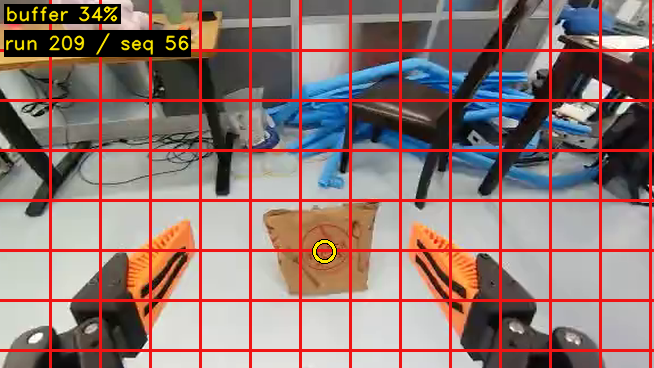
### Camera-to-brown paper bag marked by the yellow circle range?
97.0 centimetres.

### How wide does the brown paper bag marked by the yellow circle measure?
33.2 centimetres.

